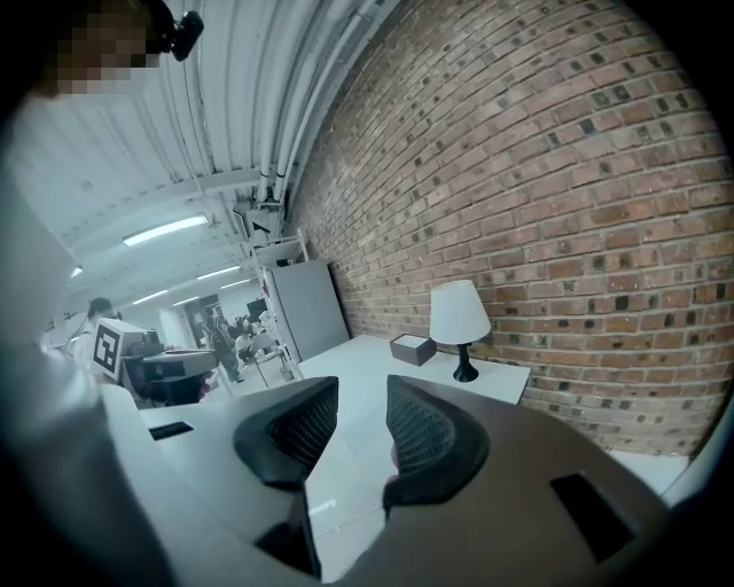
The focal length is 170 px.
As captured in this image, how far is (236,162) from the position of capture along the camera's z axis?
4.664 feet

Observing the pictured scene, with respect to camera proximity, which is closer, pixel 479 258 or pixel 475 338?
pixel 475 338

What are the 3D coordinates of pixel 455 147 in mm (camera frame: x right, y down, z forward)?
(317, -505, 469)

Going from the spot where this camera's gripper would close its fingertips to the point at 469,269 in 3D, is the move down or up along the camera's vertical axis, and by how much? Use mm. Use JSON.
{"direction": "up", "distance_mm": 128}

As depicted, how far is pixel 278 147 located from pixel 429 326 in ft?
6.777

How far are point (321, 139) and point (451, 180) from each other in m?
1.241

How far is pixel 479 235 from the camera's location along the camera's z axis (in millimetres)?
523

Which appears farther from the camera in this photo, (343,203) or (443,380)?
(343,203)

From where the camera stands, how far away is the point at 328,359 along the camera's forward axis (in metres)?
1.127

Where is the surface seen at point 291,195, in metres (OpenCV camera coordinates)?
(-1.036, -1.321, 2.139)

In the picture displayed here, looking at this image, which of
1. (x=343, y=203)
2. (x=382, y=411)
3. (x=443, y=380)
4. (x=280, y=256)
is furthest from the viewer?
(x=280, y=256)

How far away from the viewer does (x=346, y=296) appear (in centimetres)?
154.7

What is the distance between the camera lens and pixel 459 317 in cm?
49.5

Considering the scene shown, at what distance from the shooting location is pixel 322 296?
149.3 cm

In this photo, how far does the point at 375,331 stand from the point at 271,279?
0.931 metres

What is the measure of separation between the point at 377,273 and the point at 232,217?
294.5 cm

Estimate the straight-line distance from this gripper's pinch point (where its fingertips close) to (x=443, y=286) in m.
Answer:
0.546

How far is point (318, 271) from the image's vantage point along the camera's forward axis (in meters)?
1.496

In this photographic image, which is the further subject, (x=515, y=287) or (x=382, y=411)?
(x=382, y=411)

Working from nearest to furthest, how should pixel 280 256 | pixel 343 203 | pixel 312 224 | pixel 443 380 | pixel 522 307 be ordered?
1. pixel 522 307
2. pixel 443 380
3. pixel 343 203
4. pixel 312 224
5. pixel 280 256

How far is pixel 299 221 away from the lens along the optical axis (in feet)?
6.944

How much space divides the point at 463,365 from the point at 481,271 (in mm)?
354

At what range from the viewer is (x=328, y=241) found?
1541 mm

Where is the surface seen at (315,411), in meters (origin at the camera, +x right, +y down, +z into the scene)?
(-0.026, 0.063, 0.077)

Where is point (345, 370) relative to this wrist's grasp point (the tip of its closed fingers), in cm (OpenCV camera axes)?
(-10.7, 40.0, 80.8)

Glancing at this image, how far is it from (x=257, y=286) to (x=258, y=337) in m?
1.931

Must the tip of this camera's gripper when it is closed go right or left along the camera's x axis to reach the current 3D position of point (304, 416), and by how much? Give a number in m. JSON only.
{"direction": "left", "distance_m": 0.022}
